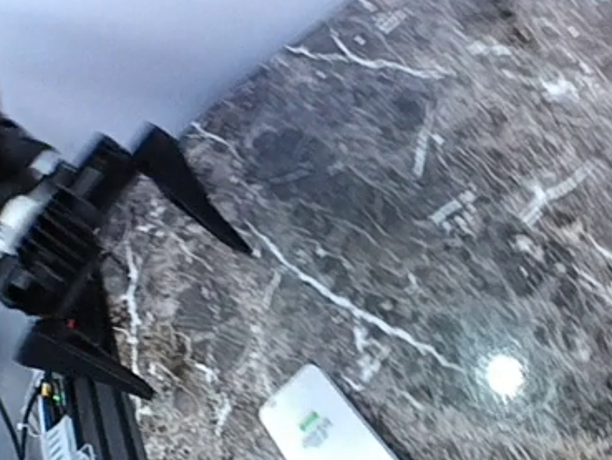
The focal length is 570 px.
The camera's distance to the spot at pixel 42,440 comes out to 20 in.
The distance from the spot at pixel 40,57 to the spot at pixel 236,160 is 12 in.
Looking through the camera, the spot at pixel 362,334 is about 16 in away.
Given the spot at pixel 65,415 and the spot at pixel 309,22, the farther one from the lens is the spot at pixel 309,22.
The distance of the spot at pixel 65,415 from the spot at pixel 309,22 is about 24 in.
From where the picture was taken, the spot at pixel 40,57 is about 26 in away.
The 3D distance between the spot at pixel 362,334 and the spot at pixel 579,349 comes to 6 in.
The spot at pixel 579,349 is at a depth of 12 in.
